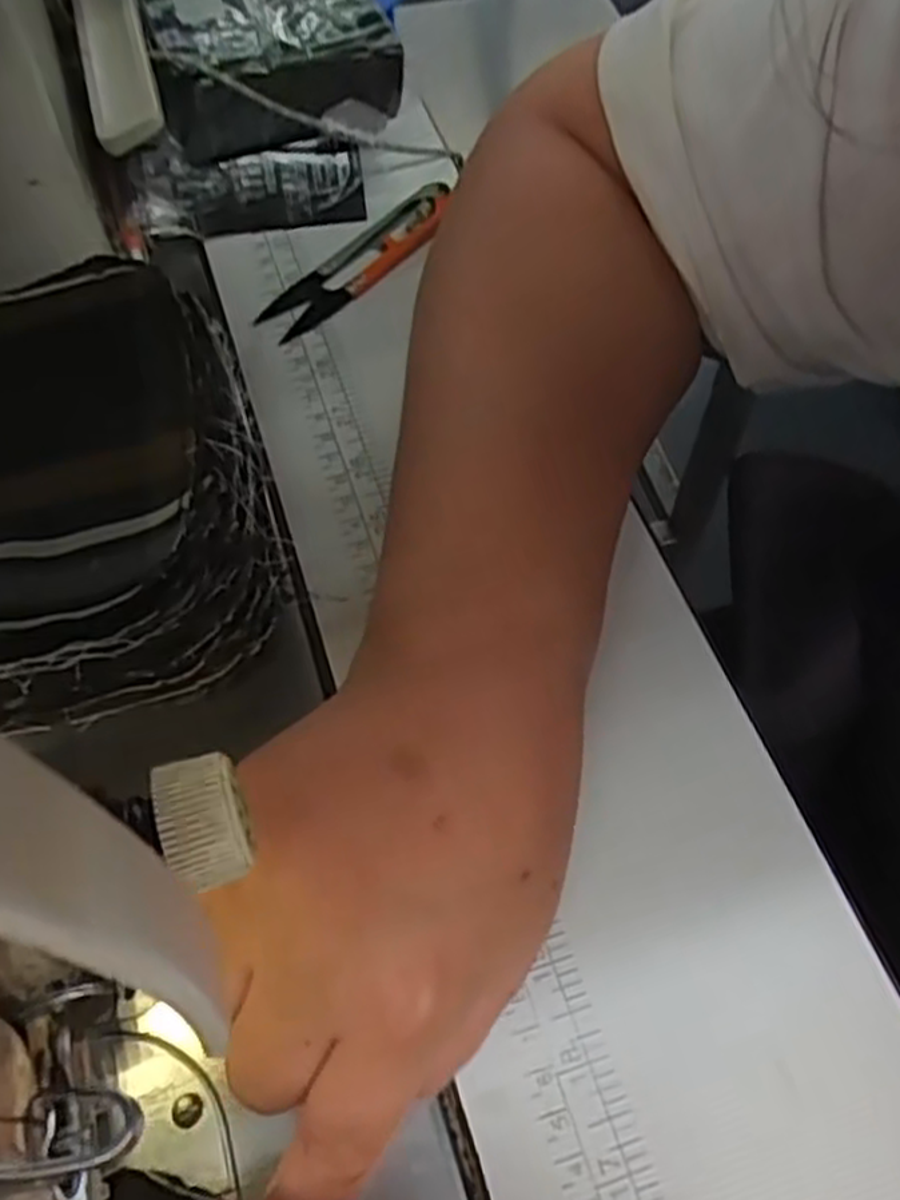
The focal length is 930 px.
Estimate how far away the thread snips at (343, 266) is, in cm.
38.4
